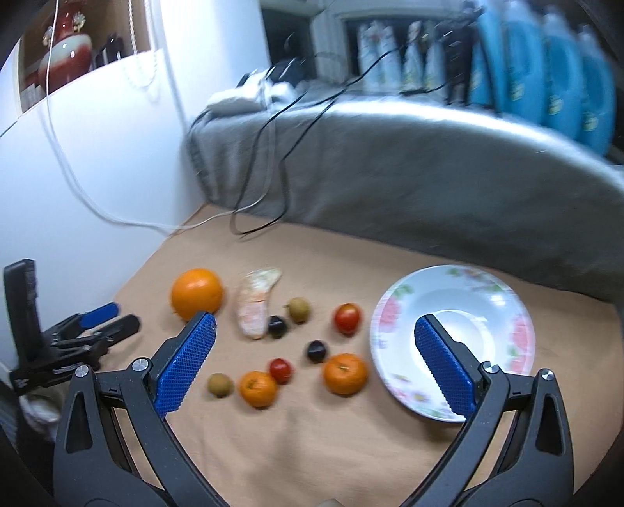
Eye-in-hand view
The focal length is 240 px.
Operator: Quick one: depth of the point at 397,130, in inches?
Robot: 8.9
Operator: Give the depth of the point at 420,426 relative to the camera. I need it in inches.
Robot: 6.1
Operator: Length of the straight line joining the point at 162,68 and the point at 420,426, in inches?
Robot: 25.5
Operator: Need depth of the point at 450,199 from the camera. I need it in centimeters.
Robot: 24.4
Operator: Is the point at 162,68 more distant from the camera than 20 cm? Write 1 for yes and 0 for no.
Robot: 1
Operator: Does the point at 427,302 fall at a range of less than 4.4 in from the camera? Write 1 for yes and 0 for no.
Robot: 0
